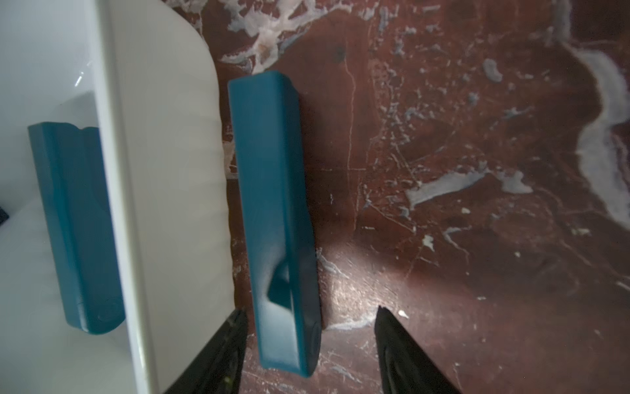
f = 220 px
Camera distance of the spot at pixel (250,133)?
A. 186 mm
B. 100 mm
B
please estimate depth for the spot at pixel (295,337)
A. 31 mm
B. 47 mm
C. 107 mm
D. 71 mm
C
Depth check: which is nearer the camera, the spot at pixel (455,375) or the spot at pixel (129,145)?
A. the spot at pixel (129,145)
B. the spot at pixel (455,375)
A
Check the photo: how much farther is the spot at pixel (117,322) than the spot at pixel (322,186)?
A. 117 mm
B. 81 mm
C. 38 mm
D. 56 mm
C
How far off is the spot at pixel (64,208) from whoever took this picture?
A. 248 mm
B. 144 mm
C. 429 mm
B
